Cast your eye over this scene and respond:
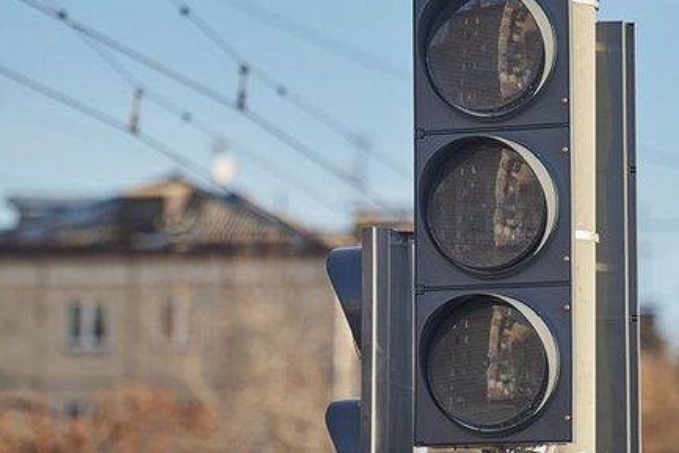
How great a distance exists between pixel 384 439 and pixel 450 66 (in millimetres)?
937

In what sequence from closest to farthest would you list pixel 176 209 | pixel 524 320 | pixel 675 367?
pixel 524 320
pixel 675 367
pixel 176 209

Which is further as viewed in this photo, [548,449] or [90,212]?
[90,212]

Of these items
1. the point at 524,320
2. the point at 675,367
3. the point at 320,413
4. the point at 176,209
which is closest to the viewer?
the point at 524,320

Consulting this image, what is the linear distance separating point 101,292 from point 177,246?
9.69ft

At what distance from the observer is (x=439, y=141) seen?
484 centimetres

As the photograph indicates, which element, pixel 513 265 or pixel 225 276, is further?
pixel 225 276

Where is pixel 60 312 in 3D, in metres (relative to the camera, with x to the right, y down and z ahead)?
(-8.42, 2.60, 64.72)

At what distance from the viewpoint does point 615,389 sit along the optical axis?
505cm

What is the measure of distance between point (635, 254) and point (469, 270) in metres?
0.58

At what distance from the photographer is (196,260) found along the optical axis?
63336 mm

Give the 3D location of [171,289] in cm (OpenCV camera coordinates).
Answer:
(-497, 186, 6355)

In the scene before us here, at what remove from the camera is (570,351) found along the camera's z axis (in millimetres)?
4650

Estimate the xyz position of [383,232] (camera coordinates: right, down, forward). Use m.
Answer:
(0.11, 0.02, 5.27)

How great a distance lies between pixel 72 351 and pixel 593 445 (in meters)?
59.7

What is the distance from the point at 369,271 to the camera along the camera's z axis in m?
5.25

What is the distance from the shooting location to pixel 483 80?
16.0 ft

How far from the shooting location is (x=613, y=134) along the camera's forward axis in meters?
5.25

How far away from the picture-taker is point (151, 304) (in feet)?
209

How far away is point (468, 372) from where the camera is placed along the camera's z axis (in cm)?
476

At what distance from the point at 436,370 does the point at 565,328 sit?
32 cm

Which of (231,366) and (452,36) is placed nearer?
(452,36)

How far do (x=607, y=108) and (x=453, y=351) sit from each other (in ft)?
2.79
